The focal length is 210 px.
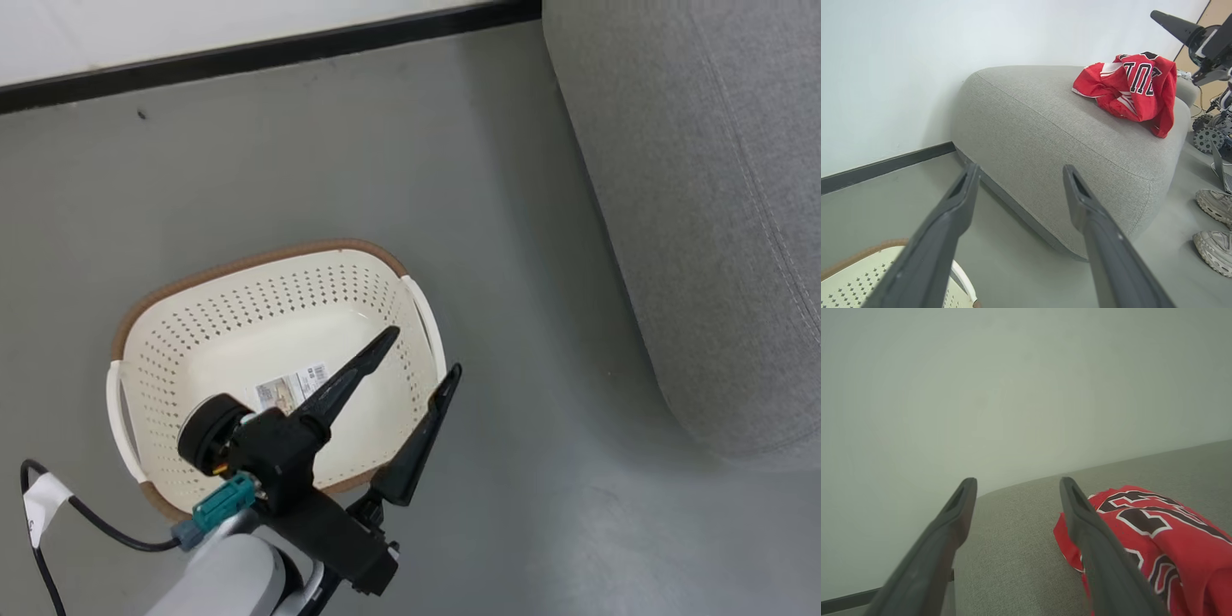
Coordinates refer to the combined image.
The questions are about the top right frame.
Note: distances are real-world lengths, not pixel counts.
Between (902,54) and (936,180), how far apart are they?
1.108ft

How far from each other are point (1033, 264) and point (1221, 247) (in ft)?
2.113

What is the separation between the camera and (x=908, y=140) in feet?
1.889

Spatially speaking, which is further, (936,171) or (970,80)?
(936,171)

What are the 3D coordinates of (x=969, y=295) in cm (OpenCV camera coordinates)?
(-8.4, 21.0, 29.0)

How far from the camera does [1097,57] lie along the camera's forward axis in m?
1.120

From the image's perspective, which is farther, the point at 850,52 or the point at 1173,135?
the point at 1173,135

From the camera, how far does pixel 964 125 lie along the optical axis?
20.94 inches

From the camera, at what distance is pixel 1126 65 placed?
0.418 meters

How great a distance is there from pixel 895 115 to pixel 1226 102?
2018mm

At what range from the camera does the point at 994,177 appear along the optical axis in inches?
20.33

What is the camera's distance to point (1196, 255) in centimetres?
69.1

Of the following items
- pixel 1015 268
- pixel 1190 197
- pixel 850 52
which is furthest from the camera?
pixel 1190 197

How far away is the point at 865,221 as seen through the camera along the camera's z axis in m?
0.440

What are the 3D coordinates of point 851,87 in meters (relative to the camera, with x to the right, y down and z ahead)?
(-0.354, -0.135, 0.401)

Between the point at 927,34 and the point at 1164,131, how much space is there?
563mm

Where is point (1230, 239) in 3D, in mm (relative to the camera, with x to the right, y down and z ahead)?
(691, 286, 668)

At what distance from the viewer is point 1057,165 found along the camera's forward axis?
40.9 cm

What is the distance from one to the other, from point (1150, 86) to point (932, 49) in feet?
1.571

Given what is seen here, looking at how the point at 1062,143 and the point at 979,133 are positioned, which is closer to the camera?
the point at 1062,143

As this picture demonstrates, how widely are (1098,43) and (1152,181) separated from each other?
0.912 meters

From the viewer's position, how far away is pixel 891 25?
0.394 meters

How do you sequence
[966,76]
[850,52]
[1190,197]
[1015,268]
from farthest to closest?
[1190,197] → [966,76] → [1015,268] → [850,52]
